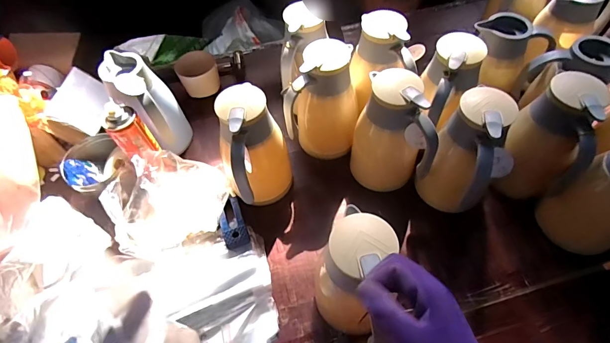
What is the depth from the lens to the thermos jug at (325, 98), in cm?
74.8
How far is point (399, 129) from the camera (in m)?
0.621
